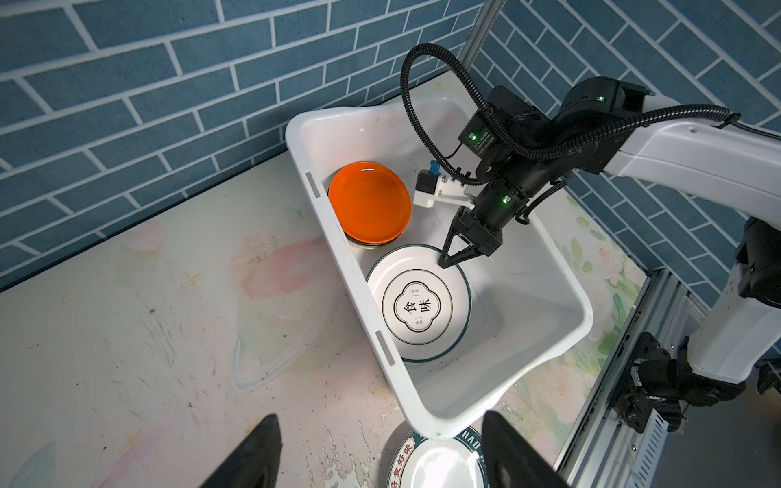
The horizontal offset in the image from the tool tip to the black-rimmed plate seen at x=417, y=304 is 7 centimetres to the right.
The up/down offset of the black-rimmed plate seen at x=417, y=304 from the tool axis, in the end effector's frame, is 18 centimetres down.
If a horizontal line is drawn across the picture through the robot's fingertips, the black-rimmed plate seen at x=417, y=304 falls above it.
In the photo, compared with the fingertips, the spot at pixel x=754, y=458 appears lower.
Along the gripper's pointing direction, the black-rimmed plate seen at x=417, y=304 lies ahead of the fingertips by 34 centimetres.
